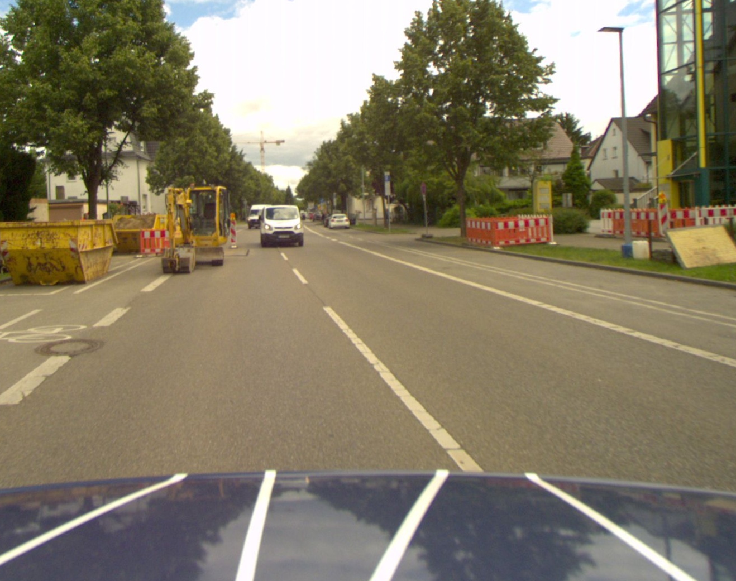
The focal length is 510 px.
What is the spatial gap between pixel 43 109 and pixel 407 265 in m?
13.7

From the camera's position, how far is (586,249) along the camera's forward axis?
18.5 m

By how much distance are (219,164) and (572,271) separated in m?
38.2

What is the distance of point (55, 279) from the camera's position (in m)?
10.6

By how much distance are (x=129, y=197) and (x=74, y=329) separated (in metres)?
41.9

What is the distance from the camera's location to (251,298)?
32.7 feet

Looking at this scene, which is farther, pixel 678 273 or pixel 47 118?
pixel 47 118

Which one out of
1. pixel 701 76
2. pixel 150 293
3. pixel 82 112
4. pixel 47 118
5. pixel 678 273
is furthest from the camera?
pixel 701 76

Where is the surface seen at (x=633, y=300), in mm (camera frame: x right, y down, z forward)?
(4462, 81, 10090)

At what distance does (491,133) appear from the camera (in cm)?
2128

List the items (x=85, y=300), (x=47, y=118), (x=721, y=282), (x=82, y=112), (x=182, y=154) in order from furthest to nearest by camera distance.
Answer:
(x=182, y=154) > (x=82, y=112) > (x=47, y=118) > (x=721, y=282) > (x=85, y=300)

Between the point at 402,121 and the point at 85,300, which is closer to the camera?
the point at 85,300

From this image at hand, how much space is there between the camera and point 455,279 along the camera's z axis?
1275 cm

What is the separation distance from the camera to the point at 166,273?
12.9m

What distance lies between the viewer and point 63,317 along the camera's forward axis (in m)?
7.97

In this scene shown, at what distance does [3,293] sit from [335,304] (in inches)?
299

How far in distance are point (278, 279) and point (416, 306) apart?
14.9 ft

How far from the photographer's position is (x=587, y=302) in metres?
9.80

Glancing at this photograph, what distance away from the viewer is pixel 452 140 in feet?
81.4

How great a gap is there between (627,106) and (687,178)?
33.4 feet

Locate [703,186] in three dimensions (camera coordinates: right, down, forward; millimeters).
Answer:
(12163, -4095, 21468)

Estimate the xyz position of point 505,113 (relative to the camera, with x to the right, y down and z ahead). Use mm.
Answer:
(5347, -7264, 21263)

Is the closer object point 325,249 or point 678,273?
point 678,273
